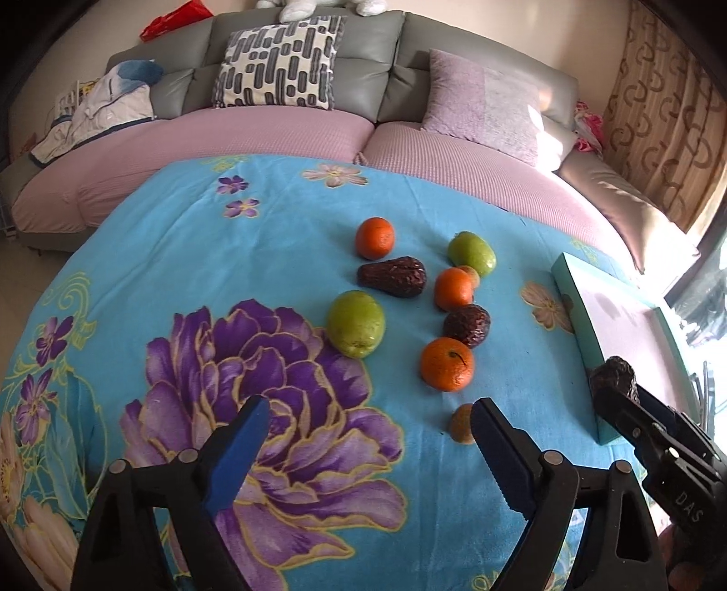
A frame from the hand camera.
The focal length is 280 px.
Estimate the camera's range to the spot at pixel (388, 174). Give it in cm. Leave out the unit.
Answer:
36.9
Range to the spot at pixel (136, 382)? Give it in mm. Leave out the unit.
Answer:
134
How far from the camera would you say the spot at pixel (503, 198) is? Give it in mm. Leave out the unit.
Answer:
442
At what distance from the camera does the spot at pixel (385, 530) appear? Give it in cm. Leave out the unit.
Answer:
11.9
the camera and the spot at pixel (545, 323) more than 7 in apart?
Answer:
yes
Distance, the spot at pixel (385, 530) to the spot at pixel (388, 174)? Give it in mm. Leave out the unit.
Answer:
412
